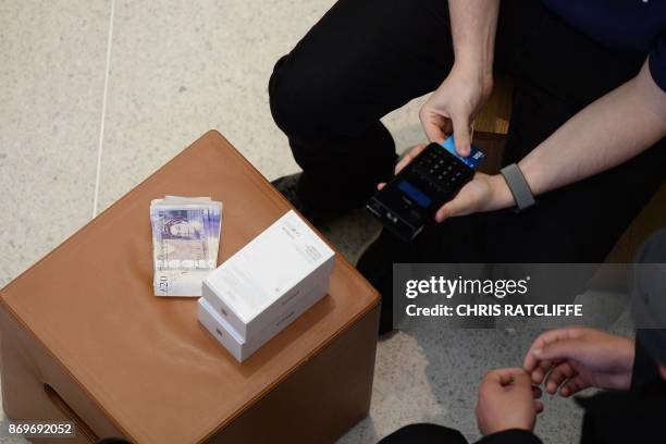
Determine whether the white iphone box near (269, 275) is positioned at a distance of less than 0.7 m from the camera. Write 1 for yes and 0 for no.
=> 0
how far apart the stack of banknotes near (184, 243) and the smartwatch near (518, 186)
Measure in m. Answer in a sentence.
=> It comes to 0.4 m.
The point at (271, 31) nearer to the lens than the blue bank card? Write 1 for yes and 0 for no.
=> 0
